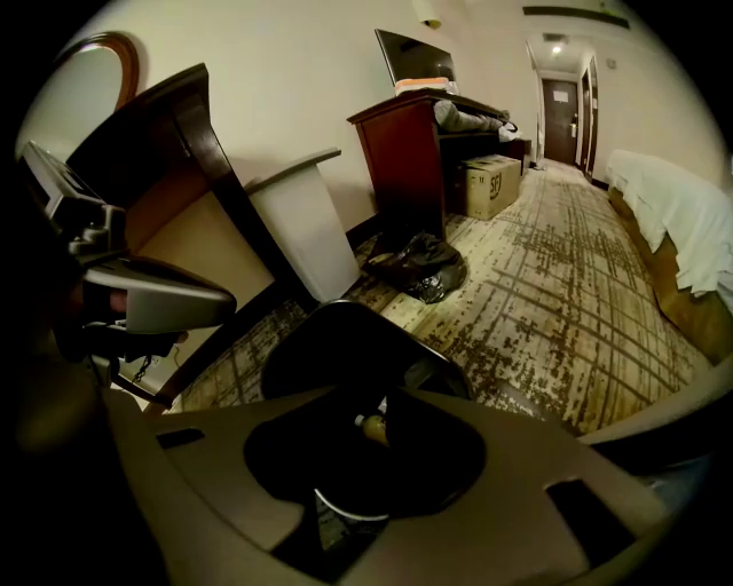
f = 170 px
<question>Give me the depth of the surface at (519, 230). Report lengths in mm. A rough figure will do.</question>
<answer>762</answer>
<question>Measure how far the tied black trash bag near (422, 268) and the surface at (478, 174) are from each other. Report lengths in mm. A rough figure will do.</question>
<answer>737</answer>
<question>What's the depth to the tied black trash bag near (422, 268) (mm)? A rough figure will do.</question>
<answer>582</answer>
